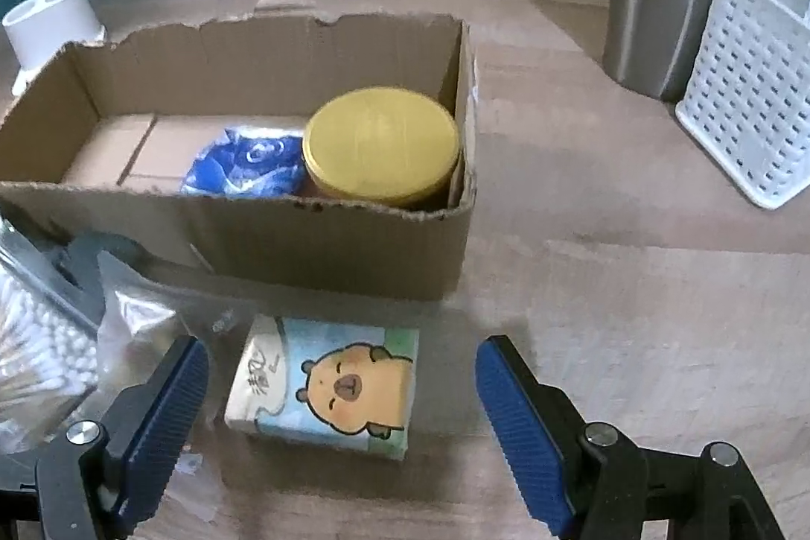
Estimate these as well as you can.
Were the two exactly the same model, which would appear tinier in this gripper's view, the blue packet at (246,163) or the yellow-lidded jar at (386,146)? The blue packet
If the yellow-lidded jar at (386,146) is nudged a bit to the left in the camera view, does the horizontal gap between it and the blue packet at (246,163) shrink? Yes
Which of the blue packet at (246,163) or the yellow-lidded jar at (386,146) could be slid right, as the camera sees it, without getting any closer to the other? The yellow-lidded jar
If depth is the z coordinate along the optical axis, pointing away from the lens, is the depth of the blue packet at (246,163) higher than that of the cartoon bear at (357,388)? Yes
